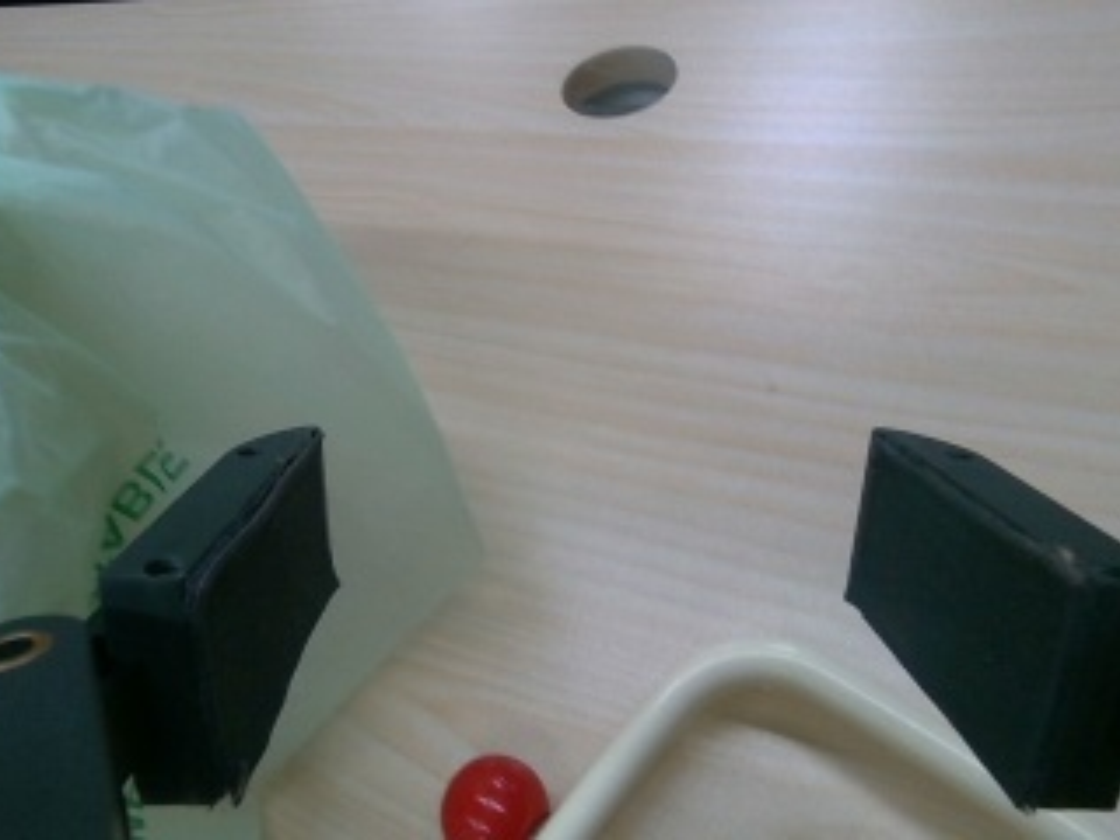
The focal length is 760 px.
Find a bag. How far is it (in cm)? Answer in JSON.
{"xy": [75, 306], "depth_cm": 13.0}
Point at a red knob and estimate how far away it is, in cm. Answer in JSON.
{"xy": [509, 789], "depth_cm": 17.0}
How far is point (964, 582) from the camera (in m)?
0.08
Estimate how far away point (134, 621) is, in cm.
6.6
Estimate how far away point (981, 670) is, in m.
0.08
